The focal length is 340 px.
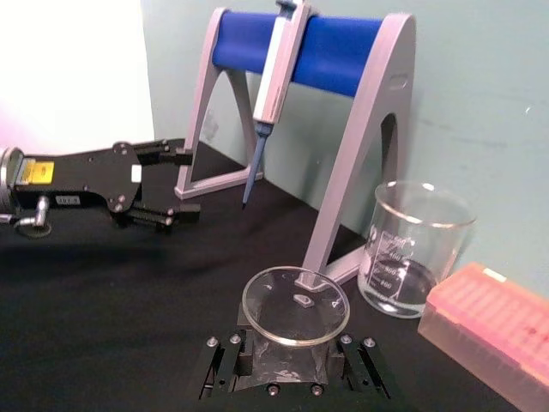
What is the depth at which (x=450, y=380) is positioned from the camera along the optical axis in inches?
11.34

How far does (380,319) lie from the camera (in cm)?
34.4

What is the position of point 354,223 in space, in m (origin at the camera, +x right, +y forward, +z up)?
(0.118, 0.485, -0.025)

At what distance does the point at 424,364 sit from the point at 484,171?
0.643ft

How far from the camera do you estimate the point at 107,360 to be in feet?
0.92

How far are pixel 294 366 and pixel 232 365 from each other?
29 millimetres

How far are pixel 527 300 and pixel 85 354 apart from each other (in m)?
0.39

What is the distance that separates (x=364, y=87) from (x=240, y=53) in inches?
7.93

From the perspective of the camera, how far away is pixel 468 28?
314 mm

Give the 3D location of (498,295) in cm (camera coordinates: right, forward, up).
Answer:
(21.0, 31.0, -8.3)

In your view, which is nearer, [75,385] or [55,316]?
[75,385]

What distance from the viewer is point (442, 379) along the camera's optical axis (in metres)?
0.29

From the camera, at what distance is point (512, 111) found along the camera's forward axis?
11.99 inches

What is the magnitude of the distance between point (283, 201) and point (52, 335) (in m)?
0.36

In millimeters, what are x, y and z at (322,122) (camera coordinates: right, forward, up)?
(72, 490, 122)

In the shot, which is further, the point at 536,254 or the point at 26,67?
the point at 26,67

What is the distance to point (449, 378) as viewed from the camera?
290 millimetres

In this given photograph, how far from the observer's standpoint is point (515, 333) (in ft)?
0.89

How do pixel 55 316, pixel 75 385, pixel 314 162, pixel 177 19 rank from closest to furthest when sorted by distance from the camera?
pixel 75 385
pixel 55 316
pixel 314 162
pixel 177 19

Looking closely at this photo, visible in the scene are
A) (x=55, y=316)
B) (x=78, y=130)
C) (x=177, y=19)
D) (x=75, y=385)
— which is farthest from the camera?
(x=78, y=130)

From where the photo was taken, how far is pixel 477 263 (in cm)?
36.4

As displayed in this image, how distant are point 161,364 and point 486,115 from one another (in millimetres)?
373

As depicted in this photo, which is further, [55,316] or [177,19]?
[177,19]
